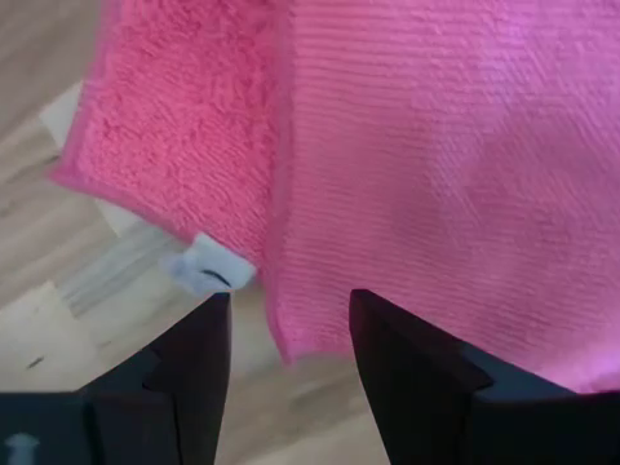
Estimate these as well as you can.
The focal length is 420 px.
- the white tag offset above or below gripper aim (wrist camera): 0.4 centimeters up
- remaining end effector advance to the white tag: 2.1 centimeters
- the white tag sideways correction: 2.2 centimeters to the left
